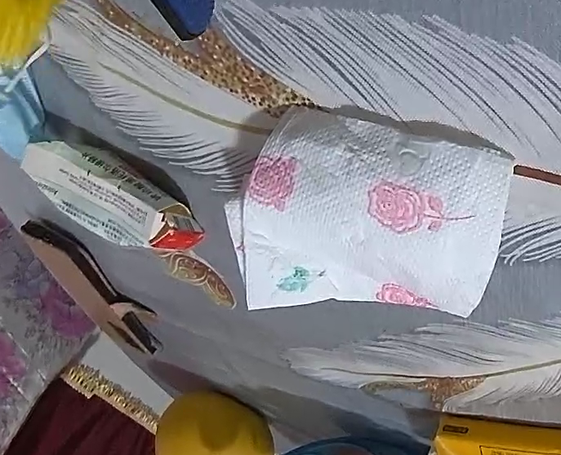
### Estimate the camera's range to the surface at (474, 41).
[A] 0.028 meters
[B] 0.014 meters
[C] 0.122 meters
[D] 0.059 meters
[C] 0.122 meters

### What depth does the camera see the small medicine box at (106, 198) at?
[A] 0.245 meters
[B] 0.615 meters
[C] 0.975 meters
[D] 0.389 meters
[A] 0.245 meters

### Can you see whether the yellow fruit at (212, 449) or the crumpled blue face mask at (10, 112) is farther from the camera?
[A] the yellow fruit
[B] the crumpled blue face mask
[A] the yellow fruit

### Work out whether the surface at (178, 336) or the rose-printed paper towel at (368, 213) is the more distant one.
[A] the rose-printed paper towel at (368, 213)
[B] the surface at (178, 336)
[B] the surface at (178, 336)

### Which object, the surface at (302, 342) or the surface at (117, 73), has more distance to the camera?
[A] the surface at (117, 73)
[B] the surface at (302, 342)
[B] the surface at (302, 342)

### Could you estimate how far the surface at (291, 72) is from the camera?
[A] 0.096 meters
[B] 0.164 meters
[B] 0.164 meters

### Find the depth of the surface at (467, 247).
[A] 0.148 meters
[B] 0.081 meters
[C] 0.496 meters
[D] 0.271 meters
[A] 0.148 meters

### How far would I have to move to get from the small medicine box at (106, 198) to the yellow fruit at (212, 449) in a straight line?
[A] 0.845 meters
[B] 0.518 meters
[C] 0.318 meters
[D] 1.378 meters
[C] 0.318 meters

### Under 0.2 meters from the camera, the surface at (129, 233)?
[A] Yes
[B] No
[B] No

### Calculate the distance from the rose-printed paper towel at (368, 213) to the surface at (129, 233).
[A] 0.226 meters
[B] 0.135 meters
[B] 0.135 meters

